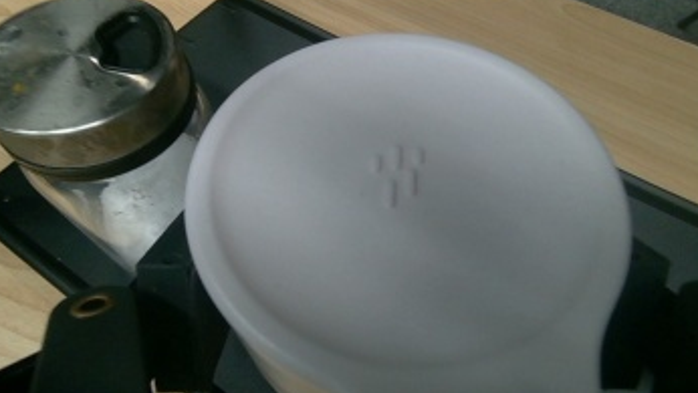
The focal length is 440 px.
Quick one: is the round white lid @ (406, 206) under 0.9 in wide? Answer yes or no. No.
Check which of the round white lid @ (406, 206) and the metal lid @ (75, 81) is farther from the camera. metal lid
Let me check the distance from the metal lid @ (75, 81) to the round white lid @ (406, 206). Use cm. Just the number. 10
